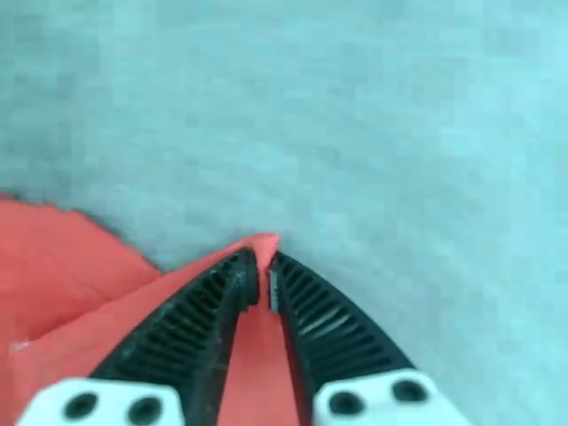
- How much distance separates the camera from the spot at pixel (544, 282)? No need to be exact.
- The camera is 0.15m from the spot at pixel (544, 282).
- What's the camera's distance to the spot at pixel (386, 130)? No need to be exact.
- I'd estimate 0.12m.
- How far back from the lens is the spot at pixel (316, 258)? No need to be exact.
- That's 0.14m.
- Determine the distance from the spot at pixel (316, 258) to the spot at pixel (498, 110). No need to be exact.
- Close to 0.07m.
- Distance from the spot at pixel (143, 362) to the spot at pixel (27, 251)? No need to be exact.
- About 0.07m apart.
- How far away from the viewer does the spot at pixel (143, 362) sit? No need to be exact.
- 0.09m or so.
